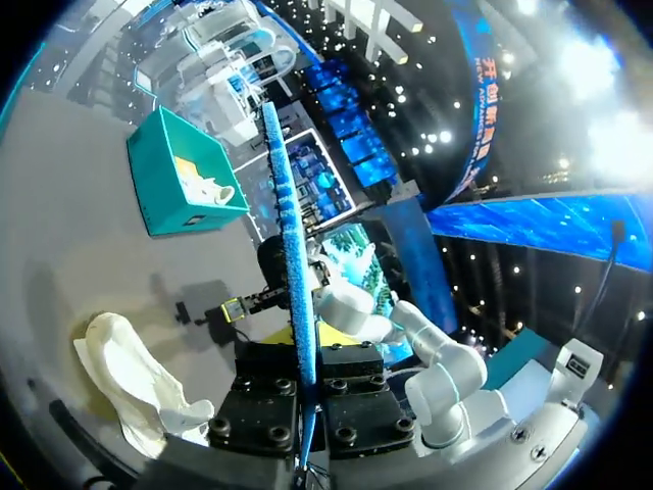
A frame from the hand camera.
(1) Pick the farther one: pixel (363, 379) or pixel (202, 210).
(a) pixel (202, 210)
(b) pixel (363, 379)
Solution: a
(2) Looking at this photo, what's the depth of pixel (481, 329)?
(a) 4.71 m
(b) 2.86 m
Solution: a
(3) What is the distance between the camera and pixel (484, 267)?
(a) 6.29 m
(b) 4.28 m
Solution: b
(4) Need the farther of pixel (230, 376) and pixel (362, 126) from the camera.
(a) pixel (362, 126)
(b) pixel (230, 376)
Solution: a
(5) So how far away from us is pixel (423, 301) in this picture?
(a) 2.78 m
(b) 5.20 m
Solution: a
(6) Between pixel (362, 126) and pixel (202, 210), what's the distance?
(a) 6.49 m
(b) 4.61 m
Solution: a
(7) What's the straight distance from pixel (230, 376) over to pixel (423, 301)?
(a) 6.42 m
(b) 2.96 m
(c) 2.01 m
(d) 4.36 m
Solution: b
